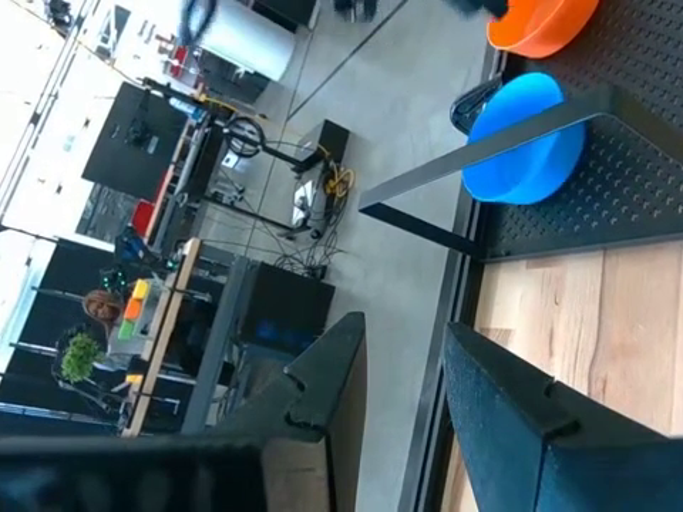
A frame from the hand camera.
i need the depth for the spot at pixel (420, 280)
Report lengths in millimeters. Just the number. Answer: 2055
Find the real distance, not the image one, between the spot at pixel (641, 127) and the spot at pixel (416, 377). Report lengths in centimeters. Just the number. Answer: 175.4
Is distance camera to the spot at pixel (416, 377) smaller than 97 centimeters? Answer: no
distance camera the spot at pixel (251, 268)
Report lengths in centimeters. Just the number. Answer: 273.2
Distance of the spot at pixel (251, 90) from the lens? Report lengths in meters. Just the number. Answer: 5.301
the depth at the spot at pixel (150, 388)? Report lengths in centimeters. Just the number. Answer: 257.0
